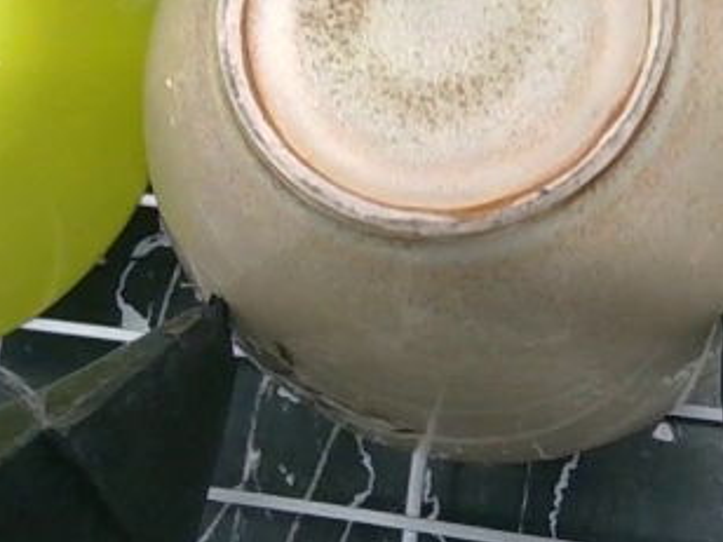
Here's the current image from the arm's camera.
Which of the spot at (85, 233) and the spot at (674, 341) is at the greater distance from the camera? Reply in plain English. The spot at (85, 233).
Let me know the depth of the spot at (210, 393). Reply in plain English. Roughly 0.144 metres from the viewpoint.
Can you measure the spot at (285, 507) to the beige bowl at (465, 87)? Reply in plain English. They're about 0.139 metres apart.
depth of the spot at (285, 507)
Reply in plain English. Roughly 0.233 metres.
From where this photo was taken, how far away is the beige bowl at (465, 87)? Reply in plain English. It's 0.118 metres away.
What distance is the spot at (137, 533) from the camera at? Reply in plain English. Looks like 0.118 metres.
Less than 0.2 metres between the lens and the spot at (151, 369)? Yes
